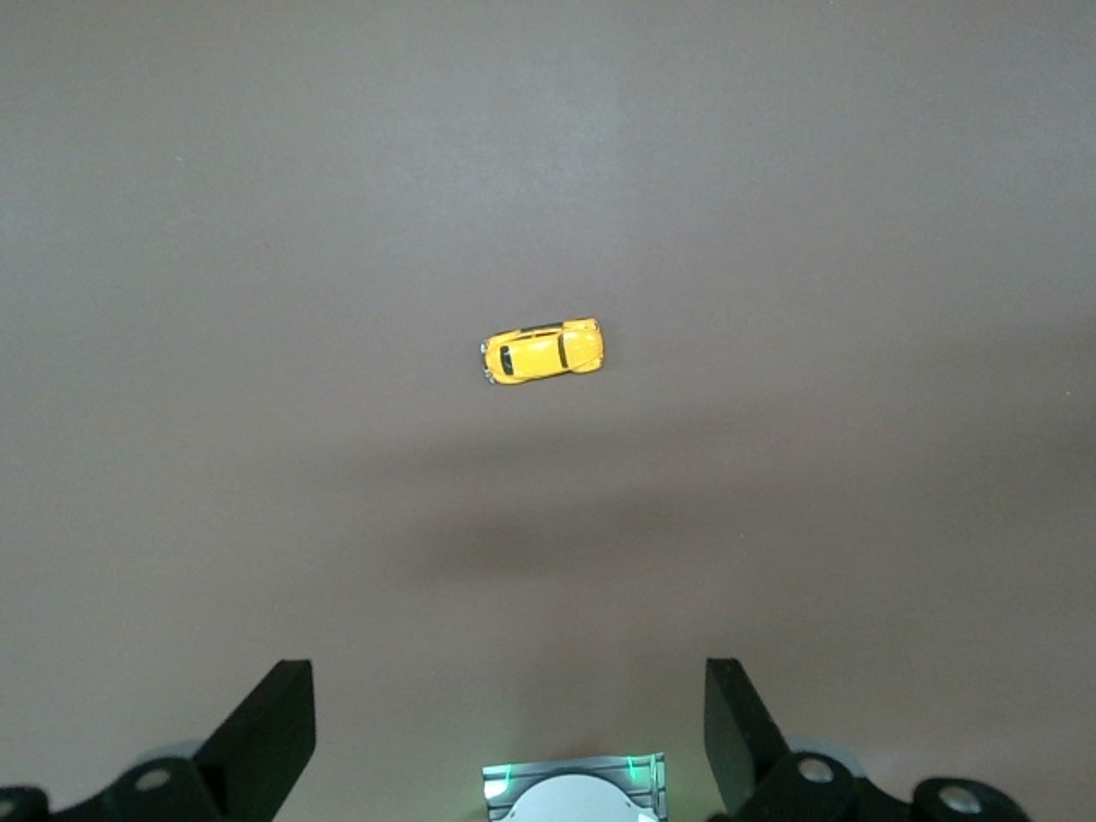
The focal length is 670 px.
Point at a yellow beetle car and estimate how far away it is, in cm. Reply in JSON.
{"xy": [538, 351], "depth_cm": 58.0}
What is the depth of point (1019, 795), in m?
0.730
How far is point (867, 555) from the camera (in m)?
0.662
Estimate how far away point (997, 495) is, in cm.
65.1
